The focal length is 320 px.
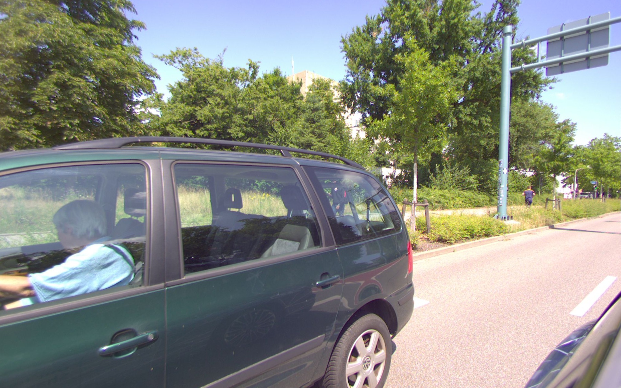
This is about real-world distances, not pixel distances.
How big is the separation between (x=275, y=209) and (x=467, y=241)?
8.28 metres

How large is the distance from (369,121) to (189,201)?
24.7 ft

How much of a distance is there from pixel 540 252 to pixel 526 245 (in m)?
0.94

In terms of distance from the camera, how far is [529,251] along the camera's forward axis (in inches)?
325

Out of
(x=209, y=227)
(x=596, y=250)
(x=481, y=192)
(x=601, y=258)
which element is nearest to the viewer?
(x=209, y=227)

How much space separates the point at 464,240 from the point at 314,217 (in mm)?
7174

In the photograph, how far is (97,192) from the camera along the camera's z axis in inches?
58.4

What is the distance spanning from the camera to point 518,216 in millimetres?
13984

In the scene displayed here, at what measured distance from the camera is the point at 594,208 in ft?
63.5

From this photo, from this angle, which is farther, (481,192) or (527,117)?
(527,117)

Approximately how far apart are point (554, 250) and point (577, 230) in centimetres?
644

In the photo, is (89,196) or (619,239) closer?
(89,196)

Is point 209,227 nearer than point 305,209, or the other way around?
point 209,227

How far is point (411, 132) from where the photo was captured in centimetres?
909

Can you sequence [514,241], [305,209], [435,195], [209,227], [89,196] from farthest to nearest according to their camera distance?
[435,195] > [514,241] > [305,209] > [209,227] > [89,196]

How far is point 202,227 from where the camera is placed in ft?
10.00

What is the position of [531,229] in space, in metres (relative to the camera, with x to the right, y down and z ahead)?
(8.48, 1.42, 12.07)

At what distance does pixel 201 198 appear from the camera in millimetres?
1656

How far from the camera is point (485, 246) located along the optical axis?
29.0ft

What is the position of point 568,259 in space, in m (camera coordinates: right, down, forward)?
(5.90, 1.49, 7.23)

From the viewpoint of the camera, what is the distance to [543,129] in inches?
1337

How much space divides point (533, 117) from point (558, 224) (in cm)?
2303

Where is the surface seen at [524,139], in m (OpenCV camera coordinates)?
(22.72, -5.08, 33.47)
